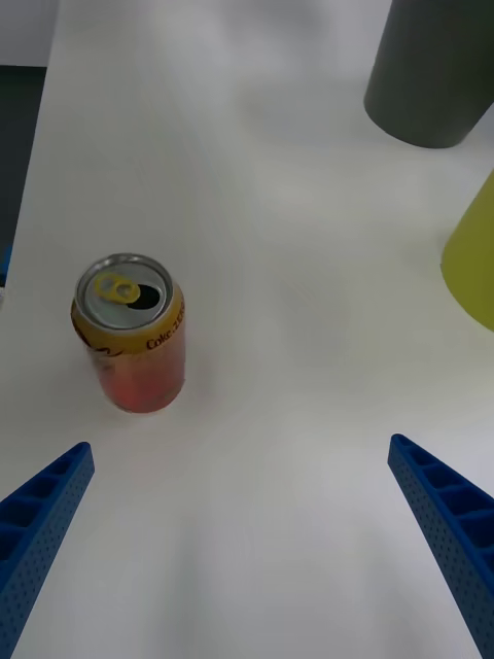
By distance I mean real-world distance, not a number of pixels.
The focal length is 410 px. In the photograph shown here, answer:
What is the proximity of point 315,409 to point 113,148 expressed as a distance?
378 millimetres

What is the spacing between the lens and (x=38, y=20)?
1.728 m

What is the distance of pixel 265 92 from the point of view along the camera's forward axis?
585 millimetres

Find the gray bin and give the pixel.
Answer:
[431,72]

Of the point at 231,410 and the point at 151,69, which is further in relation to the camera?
the point at 151,69

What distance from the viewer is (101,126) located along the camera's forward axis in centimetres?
49.3

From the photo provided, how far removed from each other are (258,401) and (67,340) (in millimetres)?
169

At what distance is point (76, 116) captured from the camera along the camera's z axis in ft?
1.630

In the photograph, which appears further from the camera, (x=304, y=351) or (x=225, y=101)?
(x=225, y=101)

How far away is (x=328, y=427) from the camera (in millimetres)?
334

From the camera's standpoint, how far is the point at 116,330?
217mm

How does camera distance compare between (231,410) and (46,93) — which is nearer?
(231,410)

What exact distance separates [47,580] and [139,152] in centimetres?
43.2

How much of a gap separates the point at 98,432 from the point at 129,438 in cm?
2.4

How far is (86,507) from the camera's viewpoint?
0.911ft

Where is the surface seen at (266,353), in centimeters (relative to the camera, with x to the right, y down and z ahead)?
(2.1, 1.9, 36.1)

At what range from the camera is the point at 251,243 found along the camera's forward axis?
42.7 centimetres

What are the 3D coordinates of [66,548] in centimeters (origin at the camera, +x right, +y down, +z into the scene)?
(-11.6, 14.2, 26.3)
